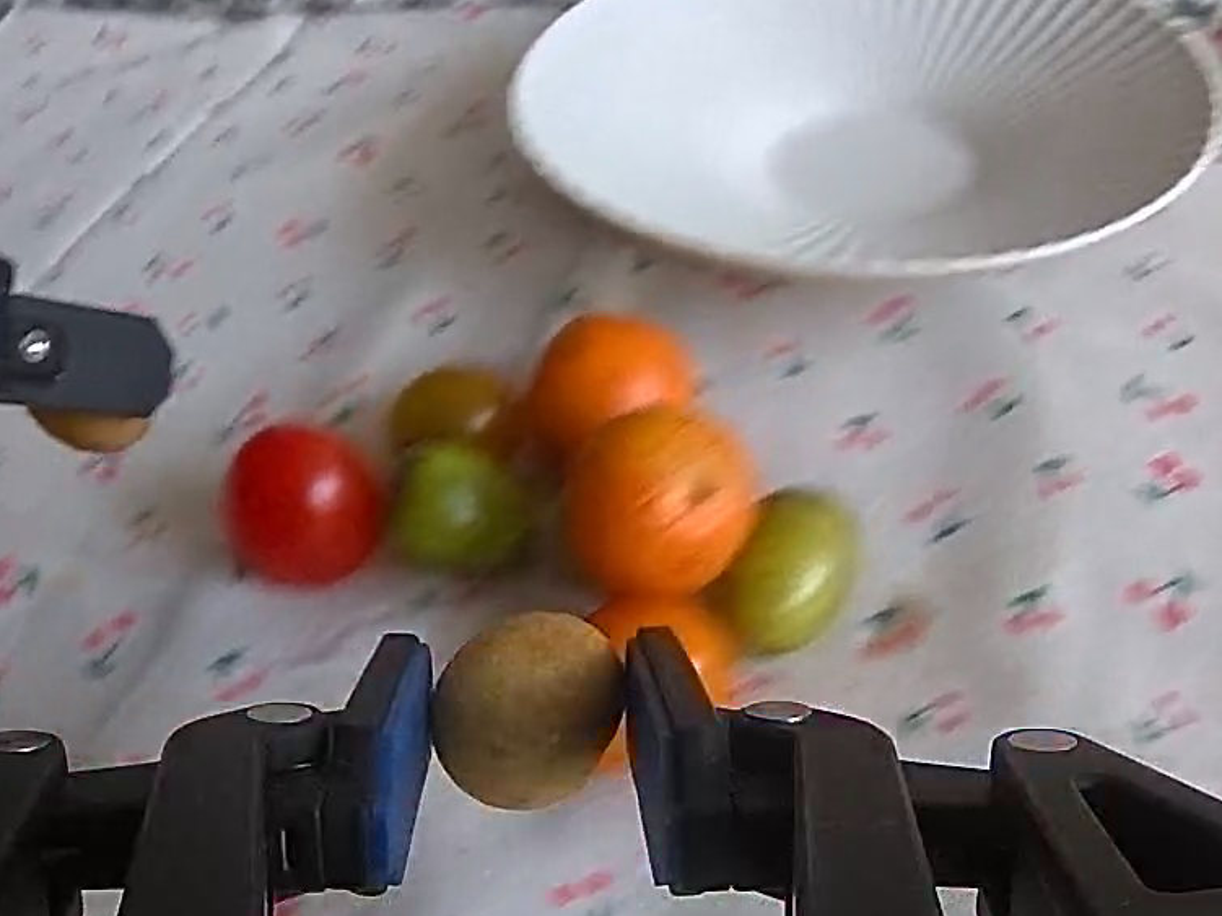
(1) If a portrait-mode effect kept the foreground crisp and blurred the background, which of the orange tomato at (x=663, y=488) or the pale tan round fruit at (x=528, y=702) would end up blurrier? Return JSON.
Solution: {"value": "the orange tomato"}
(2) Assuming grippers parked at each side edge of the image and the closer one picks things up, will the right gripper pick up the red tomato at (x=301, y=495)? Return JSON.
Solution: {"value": "no"}
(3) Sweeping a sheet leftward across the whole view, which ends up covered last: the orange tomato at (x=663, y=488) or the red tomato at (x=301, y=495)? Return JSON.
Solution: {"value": "the red tomato"}
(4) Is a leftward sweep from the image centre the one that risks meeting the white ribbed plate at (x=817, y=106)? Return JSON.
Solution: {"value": "no"}
